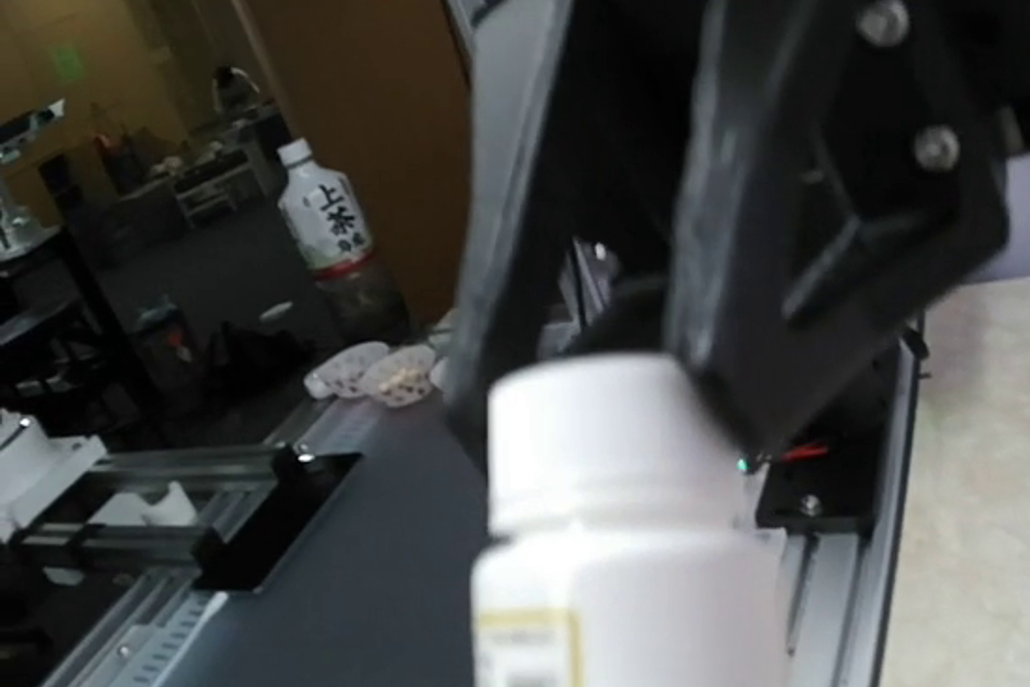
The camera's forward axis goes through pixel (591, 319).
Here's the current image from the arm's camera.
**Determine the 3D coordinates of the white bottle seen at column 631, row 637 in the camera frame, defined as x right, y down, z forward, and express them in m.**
[0.004, 0.029, 0.084]

